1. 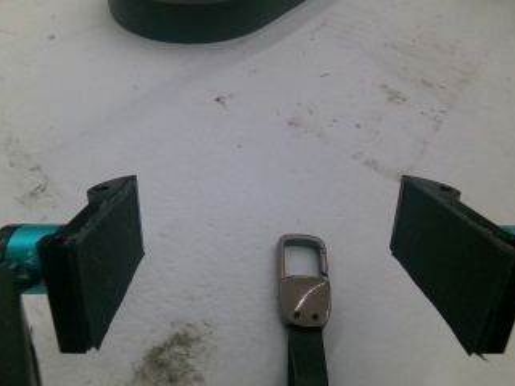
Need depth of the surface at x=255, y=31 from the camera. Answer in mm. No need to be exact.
285
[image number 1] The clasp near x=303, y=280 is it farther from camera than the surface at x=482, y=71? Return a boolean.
false
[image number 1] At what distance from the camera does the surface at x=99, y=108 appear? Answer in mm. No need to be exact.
215
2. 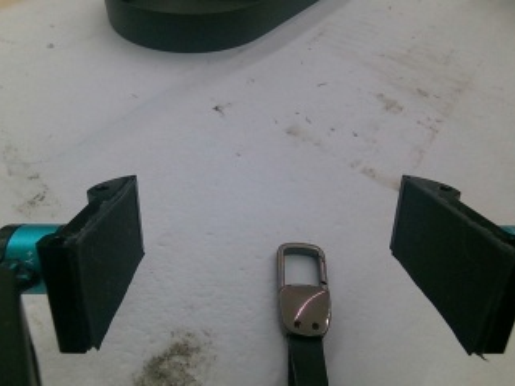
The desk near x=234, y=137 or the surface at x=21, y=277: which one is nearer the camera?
surface at x=21, y=277
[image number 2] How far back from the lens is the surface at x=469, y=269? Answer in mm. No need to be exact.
79
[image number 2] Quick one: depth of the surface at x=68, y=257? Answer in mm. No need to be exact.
66
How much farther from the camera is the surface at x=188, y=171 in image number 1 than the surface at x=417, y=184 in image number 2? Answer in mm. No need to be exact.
88
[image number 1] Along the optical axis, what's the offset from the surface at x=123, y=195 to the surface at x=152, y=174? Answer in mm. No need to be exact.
94
